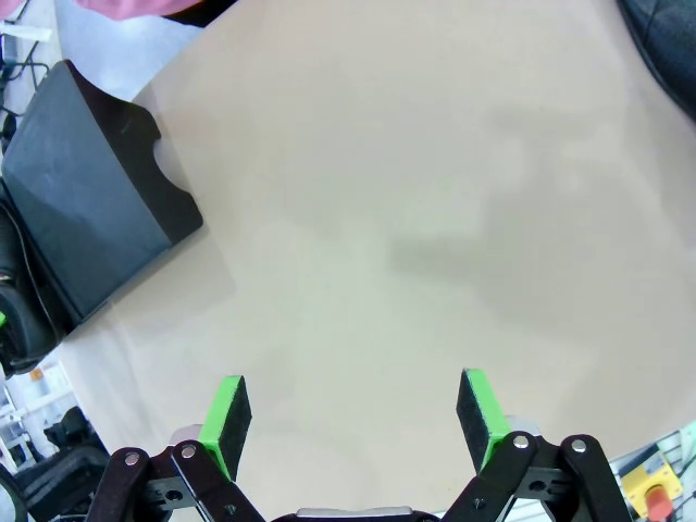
Input: I want the depth gap: how far behind point (367, 294) is point (349, 483)?
Output: 2.1 in.
Input: I want the depth gap: how far behind point (579, 459) is point (579, 417)?
Output: 9.0 in.
Input: I want the depth gap: how far behind point (572, 82) is point (119, 35)?
Output: 49.1 in.
